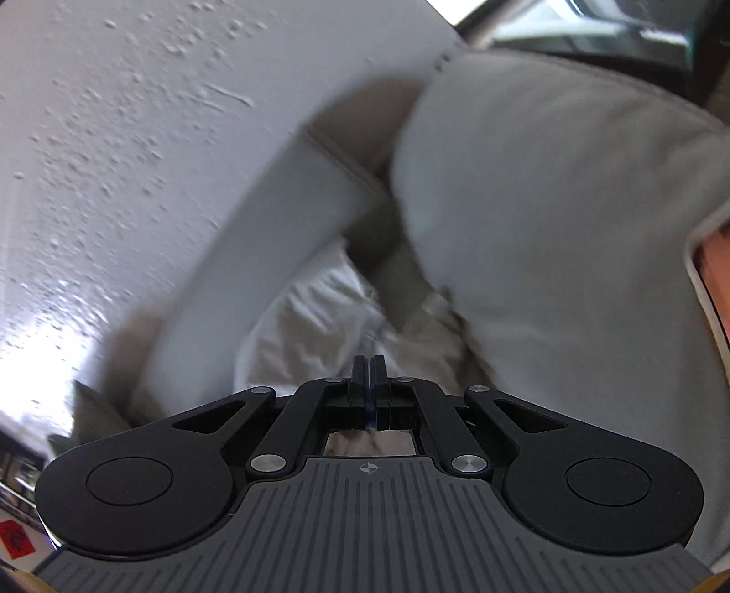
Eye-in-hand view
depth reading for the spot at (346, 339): 518 mm
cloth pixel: (310, 329)
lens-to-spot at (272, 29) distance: 452 mm
